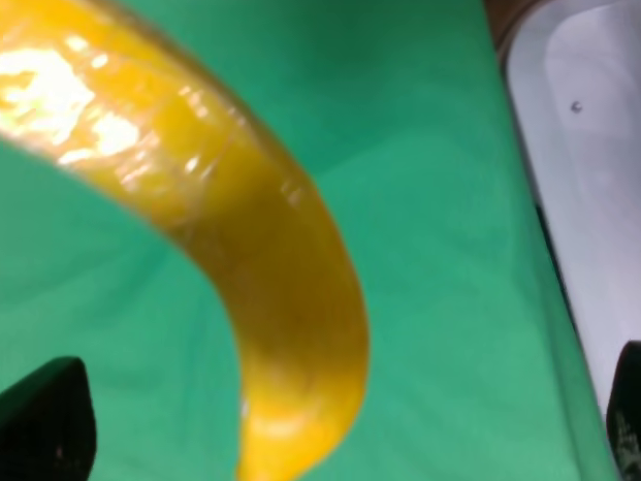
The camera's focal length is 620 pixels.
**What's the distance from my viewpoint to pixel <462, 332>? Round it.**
About 36 centimeters

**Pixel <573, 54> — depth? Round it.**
About 54 centimeters

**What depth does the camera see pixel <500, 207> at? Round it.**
About 37 centimeters

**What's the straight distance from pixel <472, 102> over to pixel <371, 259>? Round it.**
About 11 centimeters

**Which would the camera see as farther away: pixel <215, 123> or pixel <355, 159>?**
Pixel <355, 159>

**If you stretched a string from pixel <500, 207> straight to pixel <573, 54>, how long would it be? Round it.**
About 25 centimeters

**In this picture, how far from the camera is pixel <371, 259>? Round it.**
About 36 centimeters

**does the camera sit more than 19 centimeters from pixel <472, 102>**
Yes

